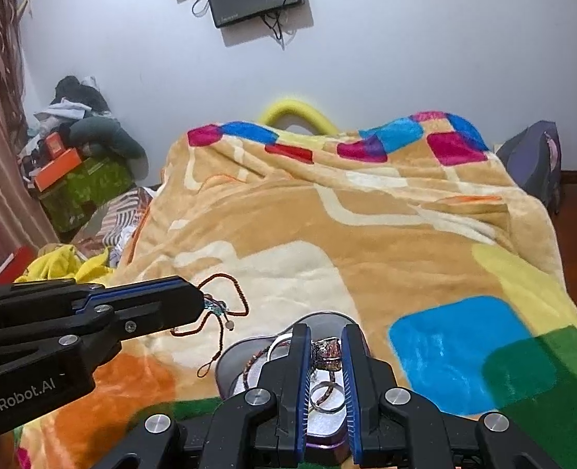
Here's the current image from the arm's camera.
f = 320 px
<question>Which sits closer to the camera, the spot at pixel (297,351) or the spot at pixel (331,279), in this frame?</question>
<answer>Going with the spot at pixel (297,351).</answer>
<question>Does the spot at pixel (100,28) or the spot at pixel (382,266) sit farther from the camera?</question>
<answer>The spot at pixel (100,28) sits farther back.</answer>
<question>What distance is the spot at pixel (142,121) from the camera at?</question>
<answer>About 159.5 cm.</answer>
<question>depth of the spot at pixel (414,27)</question>
<answer>About 105.0 cm from the camera.</answer>
<question>Depth reading at the spot at pixel (261,307)?</question>
<answer>Maybe 28.9 cm.</answer>
<question>Report the point-to-point distance between the spot at pixel (261,307) and the spot at pixel (297,351).</question>
<answer>Estimated: 19.5 cm.</answer>
<question>Please estimate how far the spot at pixel (382,266) lies from the spot at pixel (100,28).</question>
<answer>193.5 cm</answer>
<question>how far away is the spot at pixel (331,279) from the spot at pixel (414,27)</question>
<answer>Straight line: 126.7 cm.</answer>
